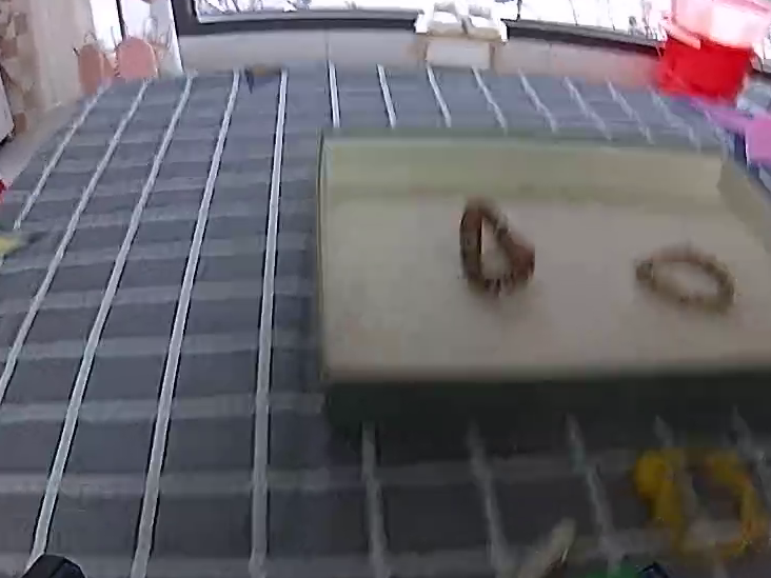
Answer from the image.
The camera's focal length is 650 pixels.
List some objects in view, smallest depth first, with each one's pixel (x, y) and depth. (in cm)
1. brown beaded bracelet: [518, 254], 32.1 cm
2. brown beaded bracelet: [652, 270], 33.3 cm

